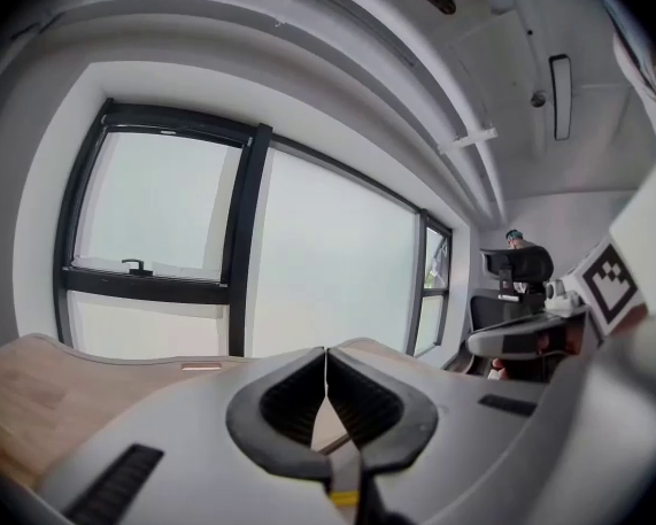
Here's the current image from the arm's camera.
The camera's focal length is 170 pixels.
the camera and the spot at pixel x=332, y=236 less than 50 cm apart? No
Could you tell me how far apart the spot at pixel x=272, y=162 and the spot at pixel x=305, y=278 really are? About 715 mm
